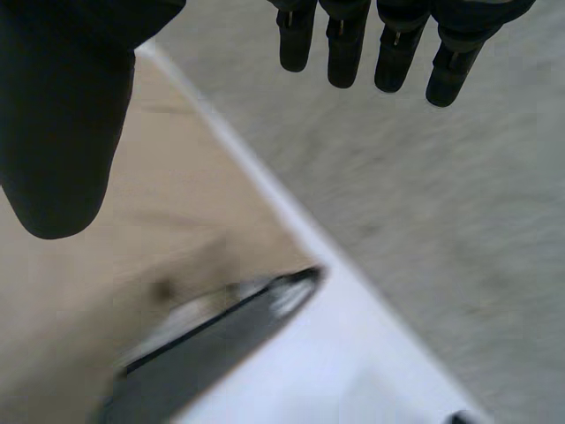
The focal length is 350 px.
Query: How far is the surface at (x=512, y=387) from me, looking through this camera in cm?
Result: 54.1 centimetres
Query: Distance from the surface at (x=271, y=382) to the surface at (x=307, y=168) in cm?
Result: 41.8 centimetres
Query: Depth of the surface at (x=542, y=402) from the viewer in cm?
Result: 52.5 centimetres
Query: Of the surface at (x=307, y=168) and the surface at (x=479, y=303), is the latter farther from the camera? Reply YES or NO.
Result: NO
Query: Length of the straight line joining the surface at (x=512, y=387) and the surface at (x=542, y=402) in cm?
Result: 4.0 centimetres
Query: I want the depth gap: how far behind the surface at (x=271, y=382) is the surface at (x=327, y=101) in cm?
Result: 30.9 centimetres
